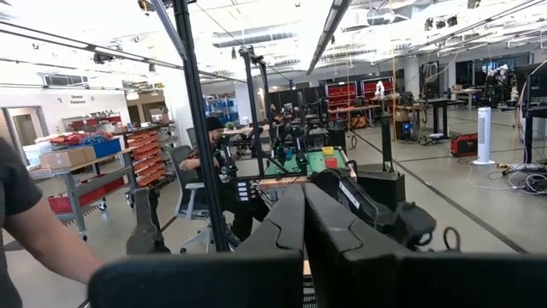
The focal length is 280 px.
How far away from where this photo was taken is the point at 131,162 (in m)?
4.53

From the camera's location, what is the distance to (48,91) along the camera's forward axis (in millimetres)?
4566

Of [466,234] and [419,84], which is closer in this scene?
[466,234]

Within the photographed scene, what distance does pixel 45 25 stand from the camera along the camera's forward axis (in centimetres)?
384.5

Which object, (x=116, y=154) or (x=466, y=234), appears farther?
(x=116, y=154)

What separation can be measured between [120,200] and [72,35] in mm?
2640

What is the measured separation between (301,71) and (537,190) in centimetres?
382.6

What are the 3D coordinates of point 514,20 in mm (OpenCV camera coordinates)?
(4126, -2280, 4745)

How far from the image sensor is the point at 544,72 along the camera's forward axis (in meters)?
3.24

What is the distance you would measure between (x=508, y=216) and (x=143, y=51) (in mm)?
5544

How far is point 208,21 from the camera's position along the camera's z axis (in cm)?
432.5

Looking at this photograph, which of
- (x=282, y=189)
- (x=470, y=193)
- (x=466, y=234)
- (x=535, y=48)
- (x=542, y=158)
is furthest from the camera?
(x=535, y=48)

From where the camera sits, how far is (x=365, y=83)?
542.2 cm

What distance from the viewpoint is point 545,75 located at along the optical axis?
127.37 inches

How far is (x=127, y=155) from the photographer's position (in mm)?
4497

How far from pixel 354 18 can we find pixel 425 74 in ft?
5.82

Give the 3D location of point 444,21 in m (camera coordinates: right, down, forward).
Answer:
(2.929, -2.255, 4.730)

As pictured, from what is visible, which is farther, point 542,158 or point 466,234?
point 542,158

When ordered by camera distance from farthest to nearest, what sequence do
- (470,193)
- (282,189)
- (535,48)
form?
(535,48) → (470,193) → (282,189)

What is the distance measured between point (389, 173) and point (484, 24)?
12.090ft

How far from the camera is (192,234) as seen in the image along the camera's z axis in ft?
10.60

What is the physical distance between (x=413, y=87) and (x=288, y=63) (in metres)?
2.46

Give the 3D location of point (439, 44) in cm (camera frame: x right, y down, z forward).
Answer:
(297.9, -196.5, 496.4)
